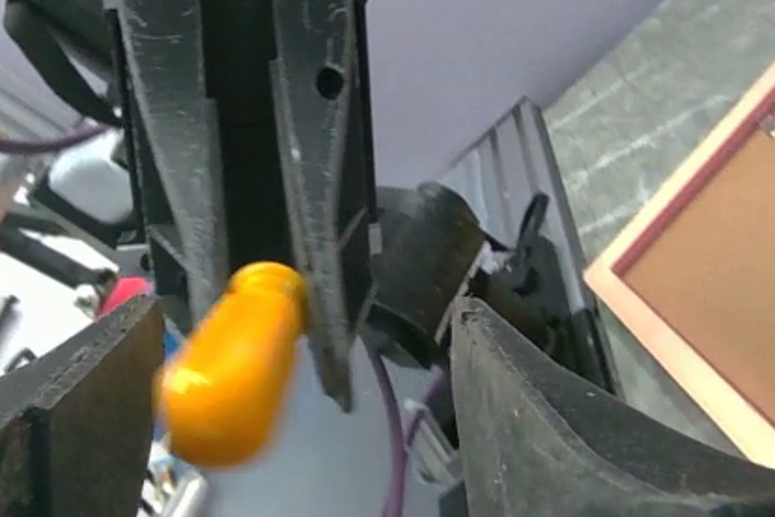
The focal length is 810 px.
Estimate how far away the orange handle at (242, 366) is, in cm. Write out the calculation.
Physical size ≈ 1.6 cm
Endpoints: (183, 346), (285, 381)
Size in pixels = √((285 − 183)² + (381 − 346)²) = 108 px
Distance from the camera = focal length × physical size / size in pixels = 810 × 1.6 / 108 = 12.0 cm
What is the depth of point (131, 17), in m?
0.205
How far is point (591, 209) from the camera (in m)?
0.542
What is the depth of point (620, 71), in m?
0.616
